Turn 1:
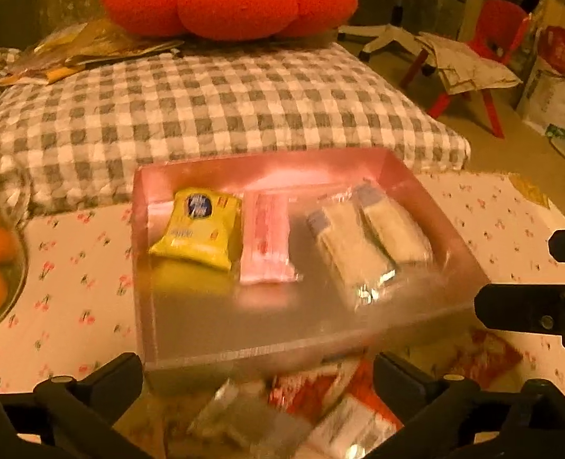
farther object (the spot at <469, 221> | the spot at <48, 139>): The spot at <469, 221>.
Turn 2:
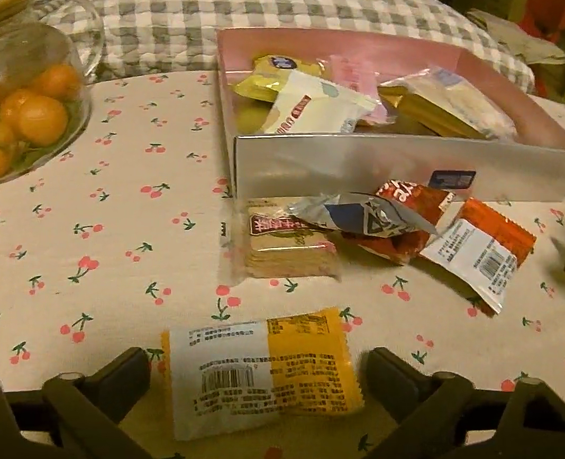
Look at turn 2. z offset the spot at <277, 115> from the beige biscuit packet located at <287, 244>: 0.065 m.
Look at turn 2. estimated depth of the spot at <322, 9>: 0.357 m.
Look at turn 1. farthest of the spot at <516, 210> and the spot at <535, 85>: The spot at <535, 85>.
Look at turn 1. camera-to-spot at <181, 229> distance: 0.303 m.
